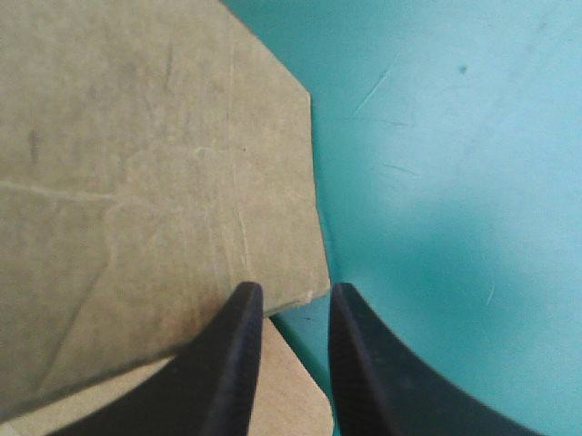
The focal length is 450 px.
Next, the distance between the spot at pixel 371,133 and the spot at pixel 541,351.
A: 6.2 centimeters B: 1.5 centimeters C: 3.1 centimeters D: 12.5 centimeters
D
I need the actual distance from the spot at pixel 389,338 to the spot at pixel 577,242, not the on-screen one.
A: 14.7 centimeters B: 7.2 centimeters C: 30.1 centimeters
A
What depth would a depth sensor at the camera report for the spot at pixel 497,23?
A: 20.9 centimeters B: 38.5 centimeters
A
